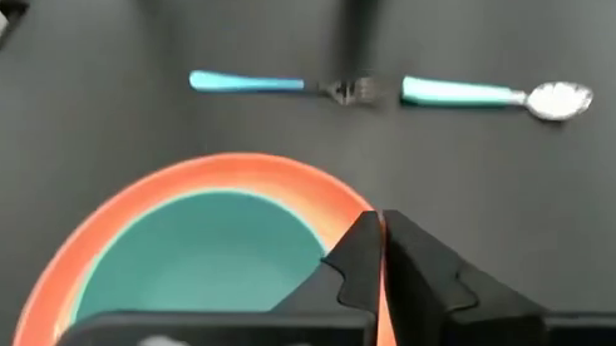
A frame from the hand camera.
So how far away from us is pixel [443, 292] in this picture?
The camera is 0.062 metres from pixel [443, 292].
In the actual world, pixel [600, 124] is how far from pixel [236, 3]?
They're about 0.415 metres apart.
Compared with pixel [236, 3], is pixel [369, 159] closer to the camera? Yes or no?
Yes
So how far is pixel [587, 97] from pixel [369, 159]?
~0.243 metres
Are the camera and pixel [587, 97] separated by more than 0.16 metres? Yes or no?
Yes
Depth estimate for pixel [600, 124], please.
I'd estimate 0.399 metres.
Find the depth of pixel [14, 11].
0.438 metres from the camera.
